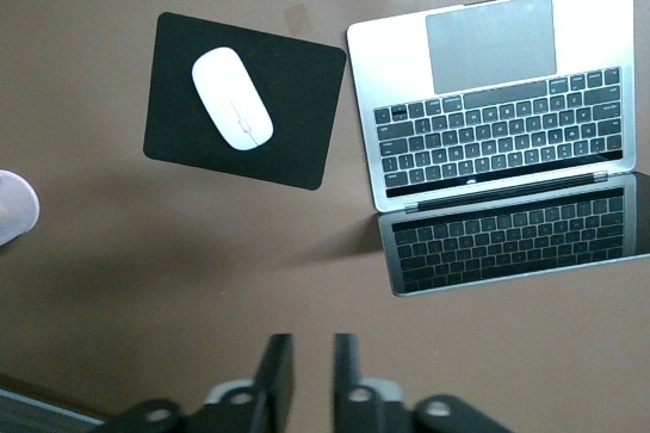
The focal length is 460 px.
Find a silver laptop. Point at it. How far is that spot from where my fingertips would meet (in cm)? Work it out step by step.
Where the fingertips would meet: at (313, 361), depth: about 16.4 cm
Silver laptop: at (496, 98), depth: about 50.3 cm
Ahead = object depth - fingertip depth = 50.3 - 16.4 = 33.9 cm
Right of the fingertips: about 17.9 cm
Down from the fingertips: about -15.8 cm
Total distance = sqrt(ahead^2 + right^2 + down^2) = sqrt(33.9^2 + 17.9^2 + (-15.8)^2) = 41.5 cm
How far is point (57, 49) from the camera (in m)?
0.497
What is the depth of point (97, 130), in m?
0.519
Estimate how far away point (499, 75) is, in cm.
49.7
